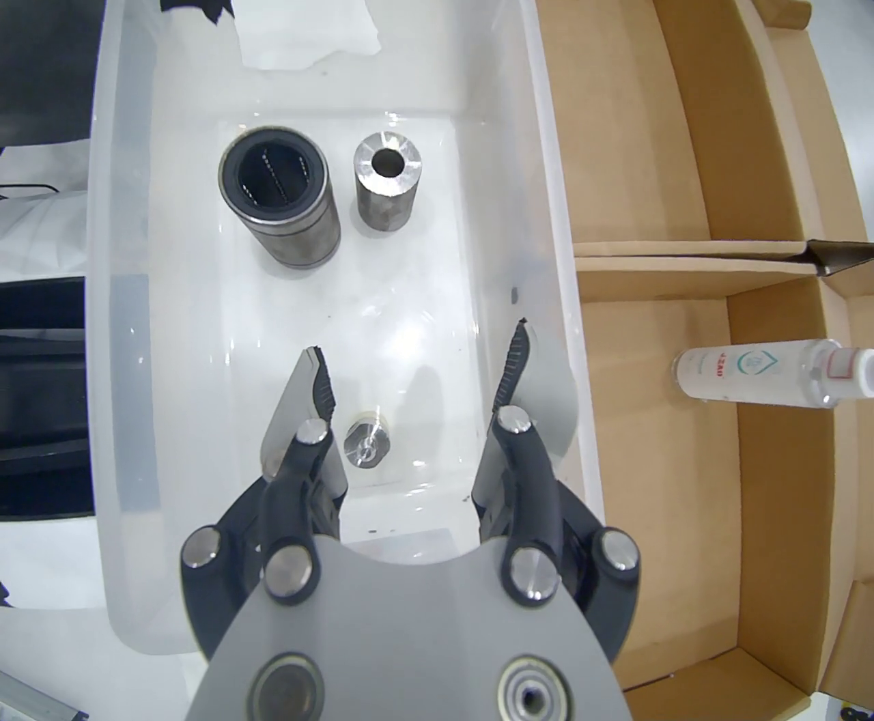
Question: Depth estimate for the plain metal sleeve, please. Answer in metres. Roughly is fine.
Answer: 0.18 m

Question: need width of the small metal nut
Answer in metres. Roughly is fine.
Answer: 0.03 m

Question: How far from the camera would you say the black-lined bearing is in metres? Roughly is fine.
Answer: 0.19 m

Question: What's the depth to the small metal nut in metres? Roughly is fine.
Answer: 0.22 m

